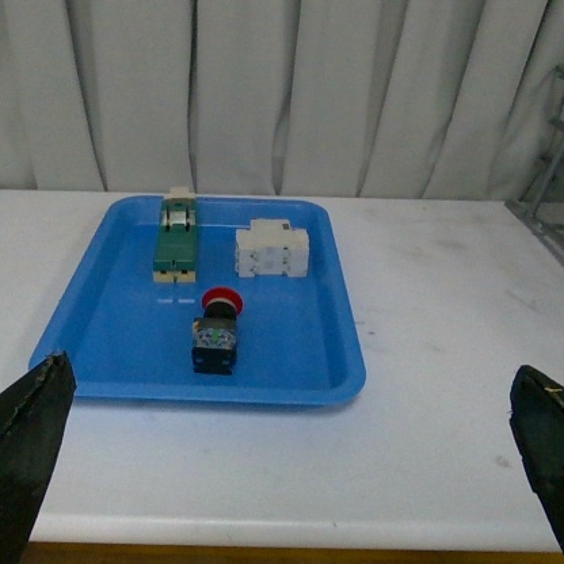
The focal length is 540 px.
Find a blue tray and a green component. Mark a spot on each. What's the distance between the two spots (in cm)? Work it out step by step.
Blue tray: pixel (121, 326), depth ≈ 51.7 cm
Green component: pixel (175, 255), depth ≈ 57.3 cm
Difference across the image ≈ 8.1 cm
Depth difference = 57.3 - 51.7 = 5.6 cm
Total distance = sqrt(difference across the image^2 + depth difference^2) = sqrt(8.1^2 + 5.6^2) = 9.8 cm
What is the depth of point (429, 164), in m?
0.723
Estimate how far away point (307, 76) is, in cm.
64.7
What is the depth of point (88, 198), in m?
0.749
